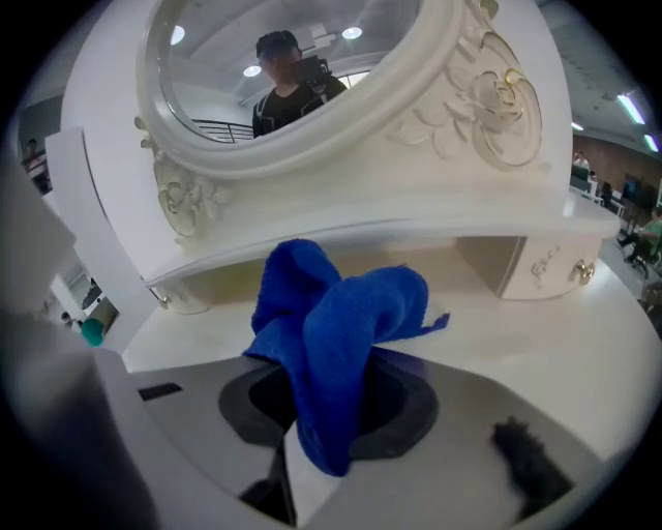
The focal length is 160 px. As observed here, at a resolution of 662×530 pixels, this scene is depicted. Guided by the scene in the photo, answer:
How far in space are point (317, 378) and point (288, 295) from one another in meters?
0.051

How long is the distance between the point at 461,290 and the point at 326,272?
139mm

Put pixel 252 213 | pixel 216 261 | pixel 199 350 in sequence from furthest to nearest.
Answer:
1. pixel 252 213
2. pixel 199 350
3. pixel 216 261

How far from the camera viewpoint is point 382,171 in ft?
0.517

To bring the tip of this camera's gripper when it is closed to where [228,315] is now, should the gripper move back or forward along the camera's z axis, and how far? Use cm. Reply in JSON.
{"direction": "forward", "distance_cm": 8.8}

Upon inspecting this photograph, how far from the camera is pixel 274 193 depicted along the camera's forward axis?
0.193 meters

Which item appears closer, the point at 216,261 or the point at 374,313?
the point at 374,313

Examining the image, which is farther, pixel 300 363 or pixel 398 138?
pixel 398 138

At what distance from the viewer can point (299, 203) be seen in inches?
7.77

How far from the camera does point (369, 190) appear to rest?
0.173 metres

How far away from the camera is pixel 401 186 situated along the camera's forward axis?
163 mm

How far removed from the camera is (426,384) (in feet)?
0.163

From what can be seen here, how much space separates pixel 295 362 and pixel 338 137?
0.194m

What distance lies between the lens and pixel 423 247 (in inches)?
7.55

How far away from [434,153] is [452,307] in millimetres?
164

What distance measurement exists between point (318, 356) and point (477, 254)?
185 millimetres

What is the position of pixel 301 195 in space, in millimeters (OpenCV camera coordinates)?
(-41, -94, 190)

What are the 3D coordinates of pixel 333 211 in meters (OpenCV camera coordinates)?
(0.000, -0.071, 0.193)

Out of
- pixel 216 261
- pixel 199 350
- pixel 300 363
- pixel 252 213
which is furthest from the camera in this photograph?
pixel 252 213

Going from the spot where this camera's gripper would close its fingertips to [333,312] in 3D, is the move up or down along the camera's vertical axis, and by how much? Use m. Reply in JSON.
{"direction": "up", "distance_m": 0.032}

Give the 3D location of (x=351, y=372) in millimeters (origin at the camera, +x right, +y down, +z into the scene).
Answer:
(9, 51, 68)

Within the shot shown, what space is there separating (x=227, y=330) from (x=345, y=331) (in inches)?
7.19

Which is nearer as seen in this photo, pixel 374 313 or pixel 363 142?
pixel 374 313

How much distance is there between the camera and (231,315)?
0.193 metres

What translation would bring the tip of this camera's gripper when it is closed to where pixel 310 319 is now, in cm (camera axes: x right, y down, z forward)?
(-0.4, -2.7, -3.1)

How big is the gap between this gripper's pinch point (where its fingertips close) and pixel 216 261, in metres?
0.117

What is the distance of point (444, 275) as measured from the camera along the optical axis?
5.93 inches
